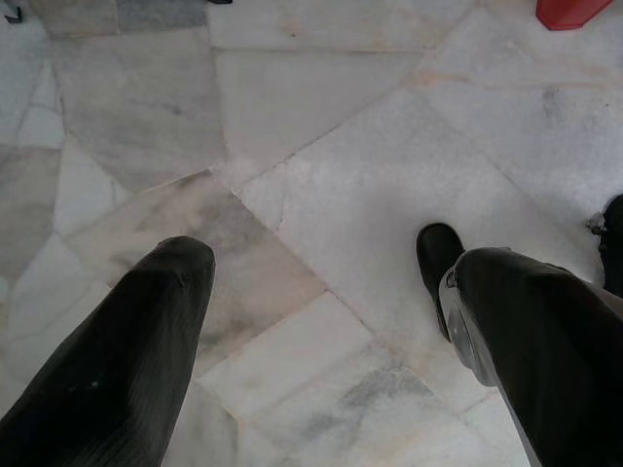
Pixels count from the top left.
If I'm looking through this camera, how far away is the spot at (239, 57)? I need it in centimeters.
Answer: The depth is 64.9 centimeters.
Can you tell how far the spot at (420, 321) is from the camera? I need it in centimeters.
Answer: About 63.9 centimeters from the camera.
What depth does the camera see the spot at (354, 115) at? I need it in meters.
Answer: Estimated at 0.627 meters.
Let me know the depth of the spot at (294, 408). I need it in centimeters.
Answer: 69.3 centimeters, roughly.
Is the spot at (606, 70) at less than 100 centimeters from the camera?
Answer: yes
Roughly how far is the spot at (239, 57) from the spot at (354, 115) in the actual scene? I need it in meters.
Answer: Estimated: 0.215 meters.
